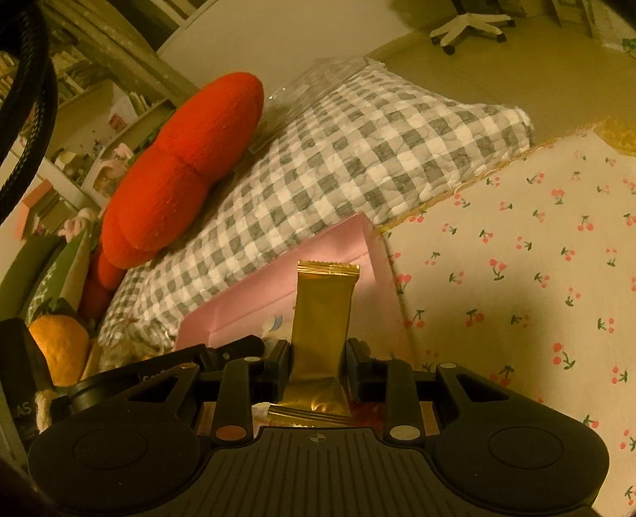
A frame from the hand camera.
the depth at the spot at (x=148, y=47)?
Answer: around 135.5 cm
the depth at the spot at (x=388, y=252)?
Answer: around 25.6 cm
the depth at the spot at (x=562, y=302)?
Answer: around 14.0 cm
